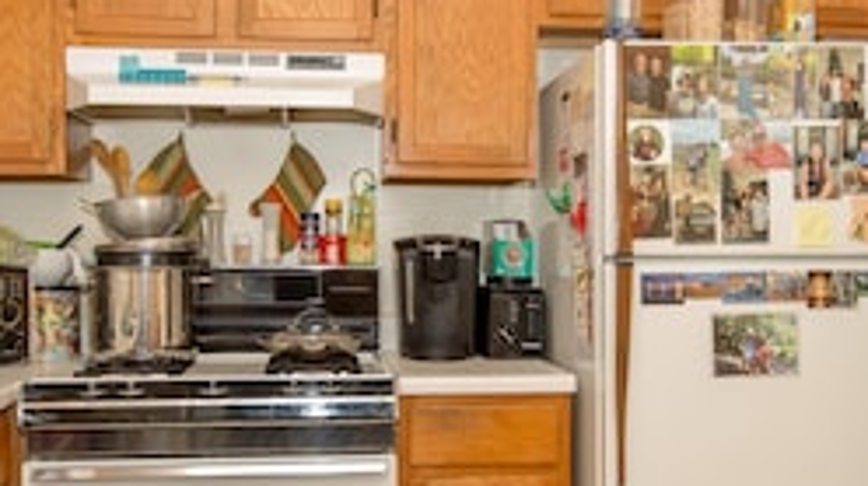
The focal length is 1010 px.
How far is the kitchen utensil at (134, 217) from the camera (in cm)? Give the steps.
Edges: (95, 219), (190, 211)
True size ≈ 24.8 cm
Size in pixels = √((190 − 95)² + (219 − 211)²) = 95 px
Distance from the camera = focal length × true size ÷ size in pixels = 1010 × 24.8 ÷ 95 = 263.7 cm
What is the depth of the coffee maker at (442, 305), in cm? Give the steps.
Edges: (437, 234), (437, 360)
True size ≈ 32.4 cm
Size in pixels = 360 − 234 = 126 px
Distance from the camera = focal length × true size ÷ size in pixels = 1010 × 32.4 ÷ 126 = 259.7 cm
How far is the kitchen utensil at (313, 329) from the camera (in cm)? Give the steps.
Edges: (266, 343), (361, 343)
True size ≈ 22.8 cm
Size in pixels = 361 − 266 = 95 px
Distance from the camera = focal length × true size ÷ size in pixels = 1010 × 22.8 ÷ 95 = 242.4 cm
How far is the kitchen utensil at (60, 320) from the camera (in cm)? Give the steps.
Edges: (56, 287), (56, 362)
True size ≈ 20.0 cm
Size in pixels = 362 − 287 = 75 px
Distance from the camera = focal length × true size ÷ size in pixels = 1010 × 20.0 ÷ 75 = 269.3 cm
